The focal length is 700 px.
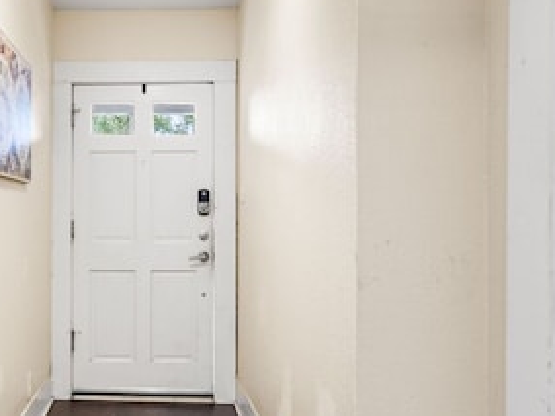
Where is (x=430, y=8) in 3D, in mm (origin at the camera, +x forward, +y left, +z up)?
(1770, -349, 470)

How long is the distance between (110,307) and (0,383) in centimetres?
150

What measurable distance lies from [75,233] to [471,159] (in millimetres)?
2940

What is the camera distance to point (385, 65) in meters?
1.76

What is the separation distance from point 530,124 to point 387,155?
12.6 inches

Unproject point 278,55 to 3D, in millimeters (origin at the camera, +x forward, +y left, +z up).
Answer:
(2937, 8, 624)

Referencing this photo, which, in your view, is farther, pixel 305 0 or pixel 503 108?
pixel 305 0

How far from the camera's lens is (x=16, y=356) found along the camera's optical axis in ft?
10.0

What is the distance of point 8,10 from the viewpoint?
114 inches

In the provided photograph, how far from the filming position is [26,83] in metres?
3.21

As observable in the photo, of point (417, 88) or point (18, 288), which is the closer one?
point (417, 88)

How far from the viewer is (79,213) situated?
4181mm

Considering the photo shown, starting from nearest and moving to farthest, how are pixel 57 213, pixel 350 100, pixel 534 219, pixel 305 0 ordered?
pixel 534 219 < pixel 350 100 < pixel 305 0 < pixel 57 213

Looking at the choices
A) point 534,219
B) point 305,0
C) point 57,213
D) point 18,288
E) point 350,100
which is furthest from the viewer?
point 57,213

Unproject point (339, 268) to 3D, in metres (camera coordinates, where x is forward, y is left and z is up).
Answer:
(1.92, -0.15, -0.16)

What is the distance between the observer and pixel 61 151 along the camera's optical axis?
4146 mm

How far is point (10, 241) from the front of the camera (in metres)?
2.95

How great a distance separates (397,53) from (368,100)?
0.42 ft

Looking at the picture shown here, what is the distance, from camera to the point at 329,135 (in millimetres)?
2056

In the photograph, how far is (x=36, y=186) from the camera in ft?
11.9

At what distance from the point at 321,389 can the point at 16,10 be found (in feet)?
7.14

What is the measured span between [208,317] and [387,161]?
9.02 ft

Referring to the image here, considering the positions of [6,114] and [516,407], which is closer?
[516,407]
